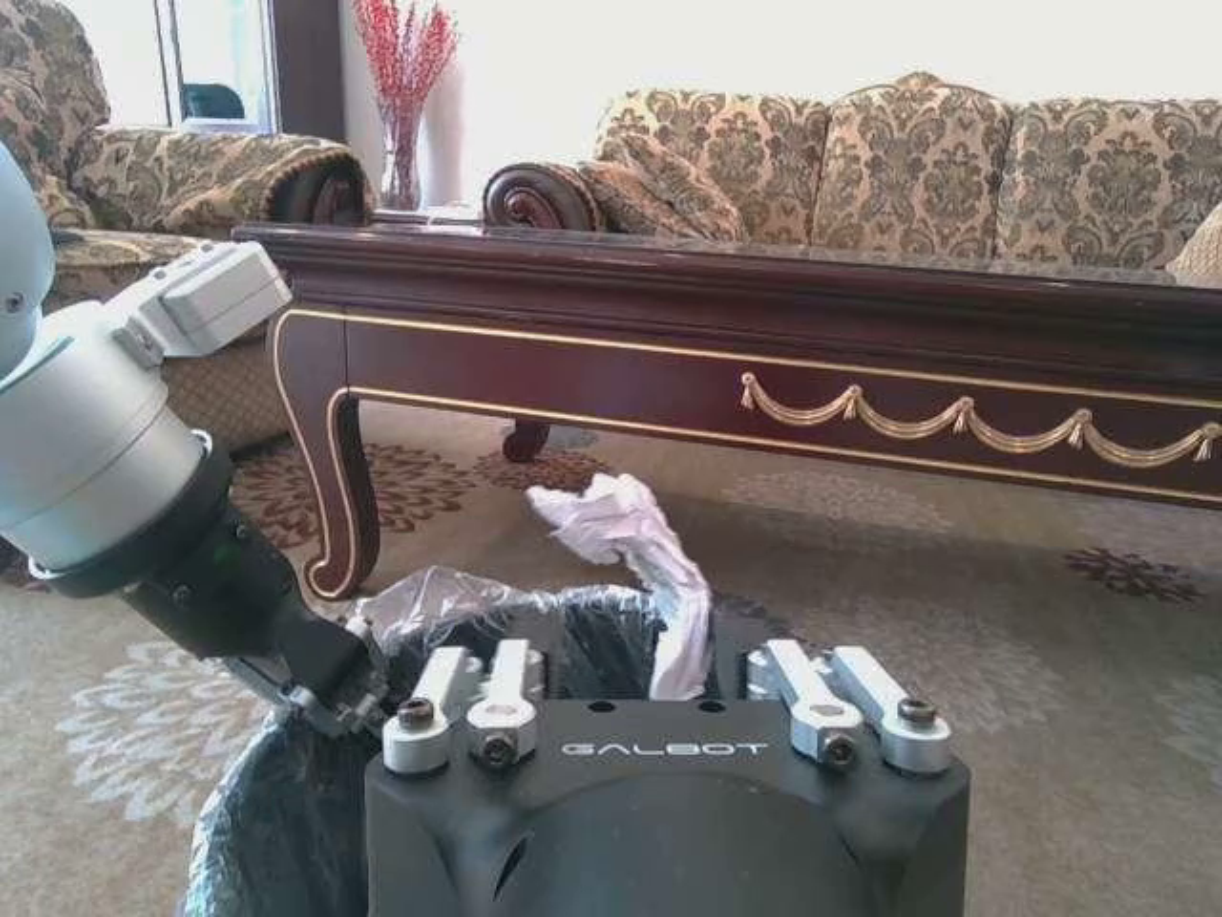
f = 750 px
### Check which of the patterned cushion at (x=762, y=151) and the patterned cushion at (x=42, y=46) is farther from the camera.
patterned cushion at (x=762, y=151)

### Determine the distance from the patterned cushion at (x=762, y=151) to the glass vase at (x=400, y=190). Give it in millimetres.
1369

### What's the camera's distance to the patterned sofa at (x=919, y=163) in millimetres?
2240

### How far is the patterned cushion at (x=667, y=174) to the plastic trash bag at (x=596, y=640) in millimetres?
1863

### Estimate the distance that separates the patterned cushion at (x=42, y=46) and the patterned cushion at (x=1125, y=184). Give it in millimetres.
2722

